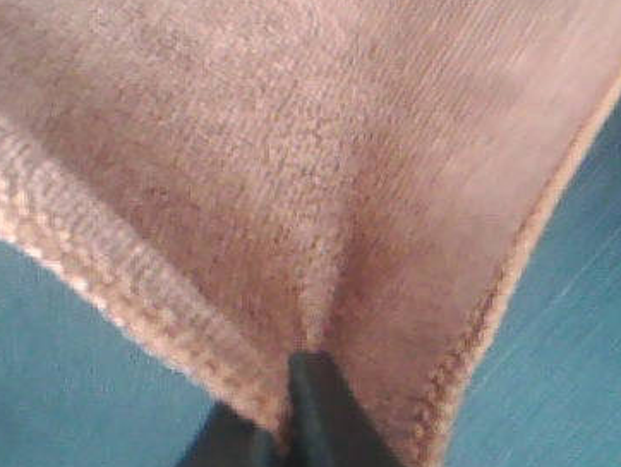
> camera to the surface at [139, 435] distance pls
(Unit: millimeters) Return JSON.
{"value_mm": 298}
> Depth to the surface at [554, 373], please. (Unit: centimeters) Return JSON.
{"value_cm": 24.9}
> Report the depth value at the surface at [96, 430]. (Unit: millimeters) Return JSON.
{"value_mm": 302}
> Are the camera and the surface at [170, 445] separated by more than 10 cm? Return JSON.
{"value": true}
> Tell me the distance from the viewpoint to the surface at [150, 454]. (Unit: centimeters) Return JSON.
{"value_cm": 30.0}
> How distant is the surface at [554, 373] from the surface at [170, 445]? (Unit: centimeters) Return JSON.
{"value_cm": 13.0}
